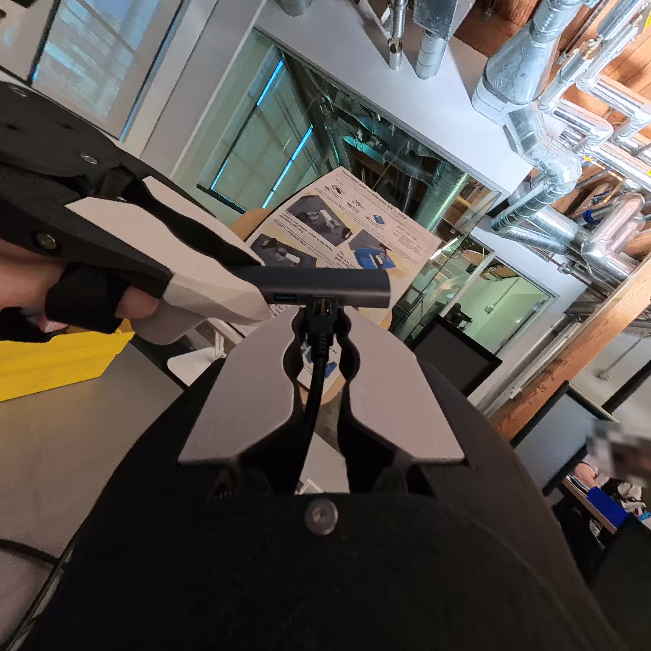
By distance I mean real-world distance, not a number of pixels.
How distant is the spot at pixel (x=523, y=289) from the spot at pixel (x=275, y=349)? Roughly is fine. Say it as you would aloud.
five hundred centimetres

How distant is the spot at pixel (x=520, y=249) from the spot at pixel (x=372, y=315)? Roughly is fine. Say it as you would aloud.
four hundred two centimetres

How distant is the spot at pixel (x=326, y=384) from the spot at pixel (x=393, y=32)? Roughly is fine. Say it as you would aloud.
two hundred ninety-five centimetres

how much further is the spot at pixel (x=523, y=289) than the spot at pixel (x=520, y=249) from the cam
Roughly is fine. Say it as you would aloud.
fifty-six centimetres

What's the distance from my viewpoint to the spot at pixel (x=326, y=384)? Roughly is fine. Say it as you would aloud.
forty-five centimetres

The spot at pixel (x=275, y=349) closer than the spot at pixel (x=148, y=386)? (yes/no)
yes

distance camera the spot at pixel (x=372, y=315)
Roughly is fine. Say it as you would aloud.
forty-eight centimetres

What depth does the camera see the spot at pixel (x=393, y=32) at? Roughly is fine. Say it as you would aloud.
two hundred twelve centimetres

